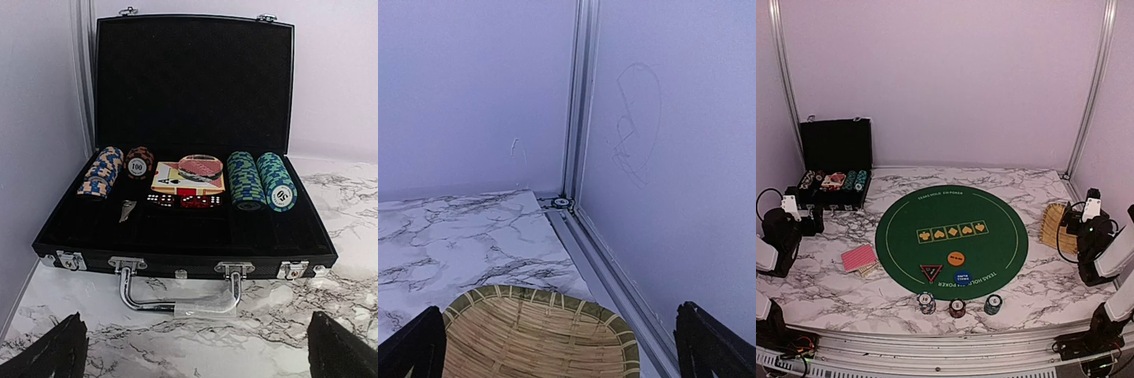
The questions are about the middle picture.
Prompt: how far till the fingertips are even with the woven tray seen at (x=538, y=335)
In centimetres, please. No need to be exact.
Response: 8 cm from the fingertips.

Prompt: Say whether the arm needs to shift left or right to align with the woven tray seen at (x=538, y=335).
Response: Left, as far as I can tell.

